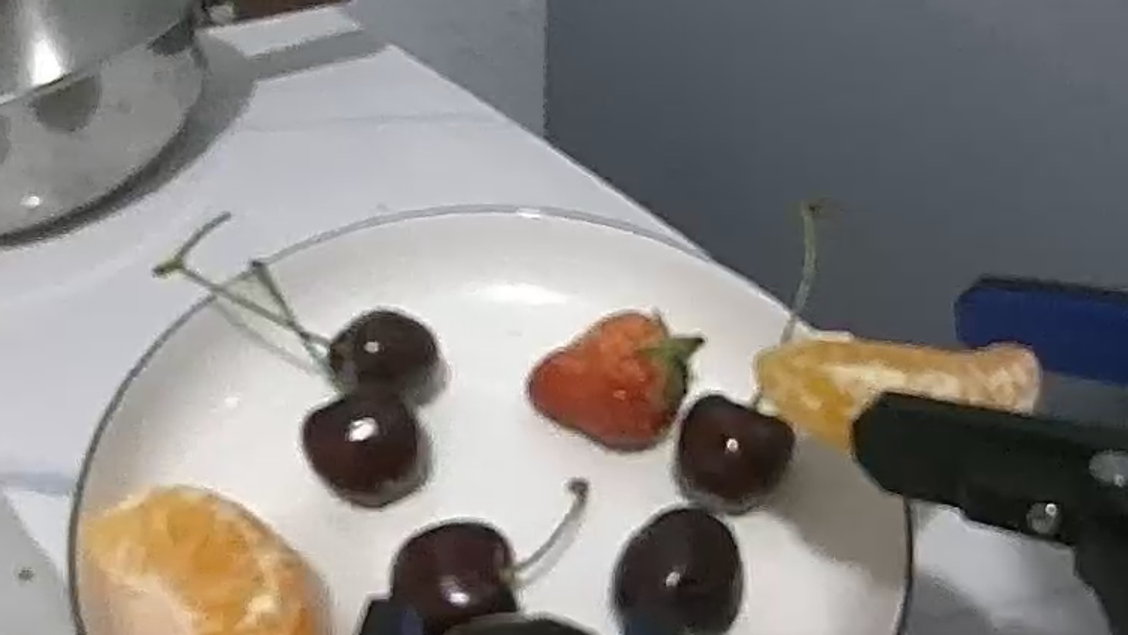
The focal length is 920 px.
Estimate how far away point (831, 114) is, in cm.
42.8
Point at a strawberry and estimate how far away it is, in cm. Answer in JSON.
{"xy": [614, 385], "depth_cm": 21.6}
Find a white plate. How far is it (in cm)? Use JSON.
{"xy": [215, 404], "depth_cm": 22.9}
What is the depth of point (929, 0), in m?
0.350
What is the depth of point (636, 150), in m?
0.557
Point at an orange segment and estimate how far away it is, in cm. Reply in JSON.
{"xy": [822, 377], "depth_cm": 15.7}
